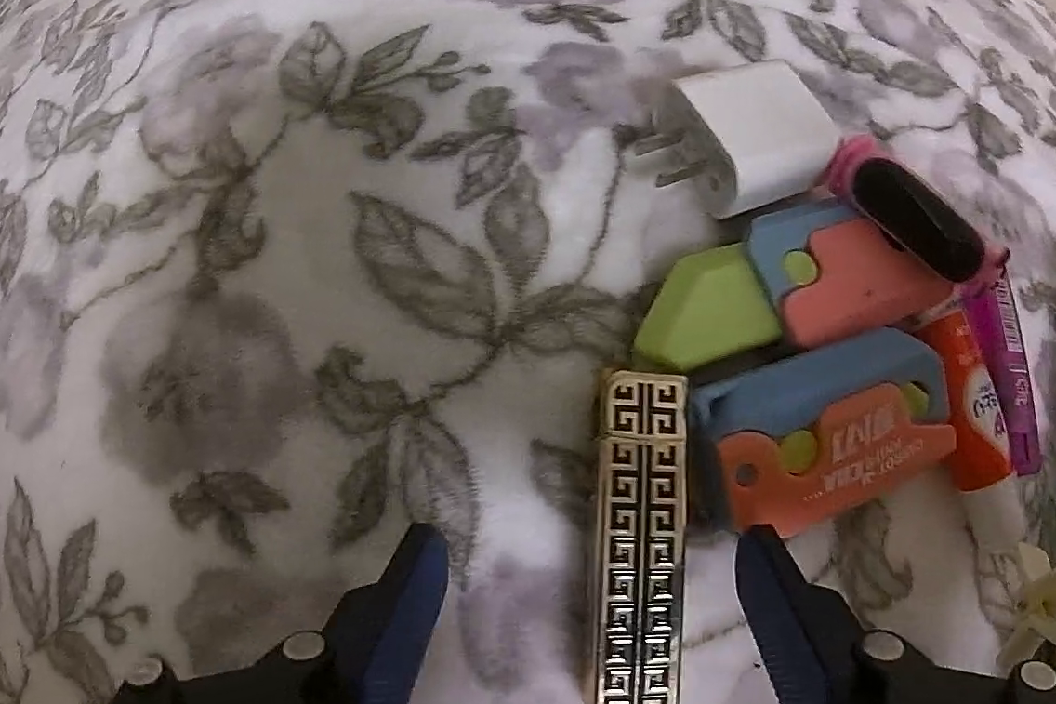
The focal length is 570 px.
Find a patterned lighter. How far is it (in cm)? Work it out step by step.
Pixel: (633, 629)
Edges: (594, 543), (683, 546)
Apparent size = √((683 - 594)² + (546 - 543)²) = 89 px
True size ≈ 2.0 cm
Depth = focal length · true size / apparent size = 570 · 2.0 / 89 = 12.8 cm
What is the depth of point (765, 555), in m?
0.099
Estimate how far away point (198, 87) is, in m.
0.155
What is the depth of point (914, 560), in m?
0.144
